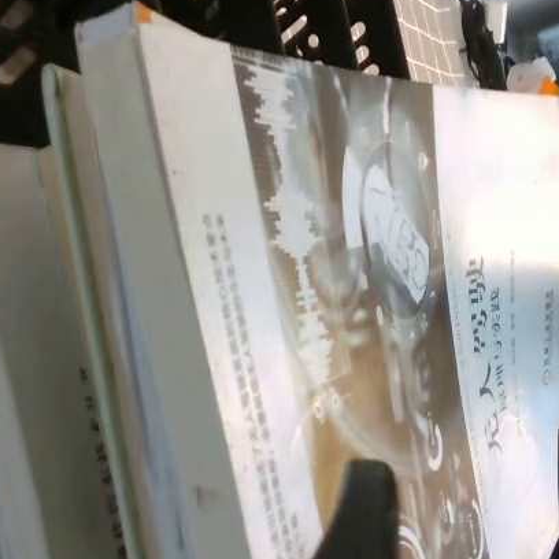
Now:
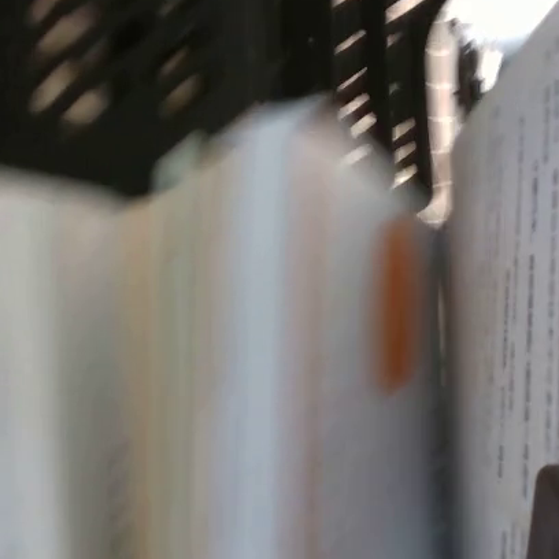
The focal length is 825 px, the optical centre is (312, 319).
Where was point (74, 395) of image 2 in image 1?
[27, 313]
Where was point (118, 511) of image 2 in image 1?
[91, 426]
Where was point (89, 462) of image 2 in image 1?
[52, 378]
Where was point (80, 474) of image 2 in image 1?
[42, 389]
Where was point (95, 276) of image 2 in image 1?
[36, 199]
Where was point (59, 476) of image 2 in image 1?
[19, 389]
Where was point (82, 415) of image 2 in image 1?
[39, 333]
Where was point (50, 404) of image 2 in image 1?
out of view
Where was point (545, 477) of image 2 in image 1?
on the gripper
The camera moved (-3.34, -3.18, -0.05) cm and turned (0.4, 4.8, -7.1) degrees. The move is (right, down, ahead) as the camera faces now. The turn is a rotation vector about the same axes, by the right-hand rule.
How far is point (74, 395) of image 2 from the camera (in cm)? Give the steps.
Same point in image 1: (27, 313)
Lens distortion: small
Corrected for the turn = (27, 313) rotated by (-0.4, -4.8, 7.1) degrees = (-50, 278)
Disparity in x = -50 - 74 = -124 px
Pixels from centre = -50 - 312 = -362 px
Depth = (focal length · move right - pixels from centre · move ahead) / disparity = (825 · (-3.34) - (-362) · (-0.05)) / (-124) = (-2755.5 - 18.1) / (-124) = -2773.6 / (-124) = 22.4 cm
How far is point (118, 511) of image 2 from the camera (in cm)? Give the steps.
Same point in image 1: (91, 426)
Lens distortion: small
Corrected for the turn = (91, 426) rotated by (-0.4, -4.8, 7.1) degrees = (3, 402)
Disparity in x = 3 - 118 = -115 px
Pixels from centre = 3 - 312 = -309 px
Depth = (focal length · move right - pixels from centre · move ahead) / disparity = (825 · (-3.34) - (-309) · (-0.05)) / (-115) = (-2755.5 - 15.45) / (-115) = -2770.95 / (-115) = 24.1 cm
